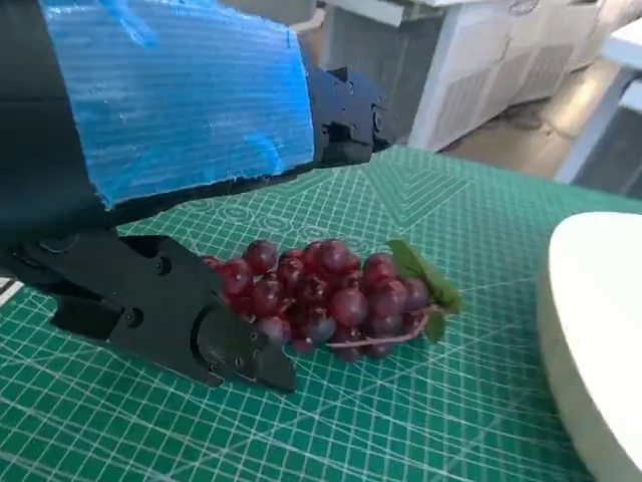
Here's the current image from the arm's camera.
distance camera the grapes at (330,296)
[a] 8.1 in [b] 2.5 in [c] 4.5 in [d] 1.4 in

a

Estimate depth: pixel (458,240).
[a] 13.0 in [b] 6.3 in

a

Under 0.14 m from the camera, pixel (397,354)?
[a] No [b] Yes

a

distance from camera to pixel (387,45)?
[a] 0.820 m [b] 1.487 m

b

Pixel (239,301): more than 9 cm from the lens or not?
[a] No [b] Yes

b

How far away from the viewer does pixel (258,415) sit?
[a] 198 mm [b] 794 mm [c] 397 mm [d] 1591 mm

a

